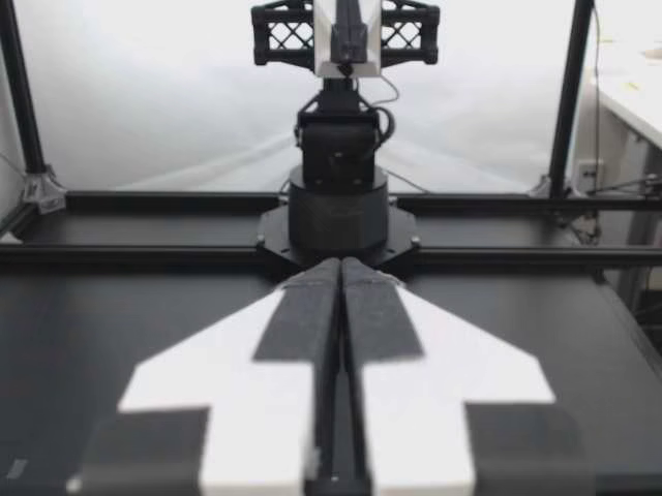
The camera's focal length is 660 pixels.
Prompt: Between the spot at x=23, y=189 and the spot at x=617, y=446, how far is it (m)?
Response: approx. 0.822 m

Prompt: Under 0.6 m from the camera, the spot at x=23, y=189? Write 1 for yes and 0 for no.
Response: 0

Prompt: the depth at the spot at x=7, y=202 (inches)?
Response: approx. 35.4 in

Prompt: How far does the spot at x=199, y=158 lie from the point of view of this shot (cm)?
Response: approx. 103.7 cm

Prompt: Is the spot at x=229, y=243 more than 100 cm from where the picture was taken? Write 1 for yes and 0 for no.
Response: 0

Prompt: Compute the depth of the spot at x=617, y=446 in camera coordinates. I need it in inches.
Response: approx. 21.0 in

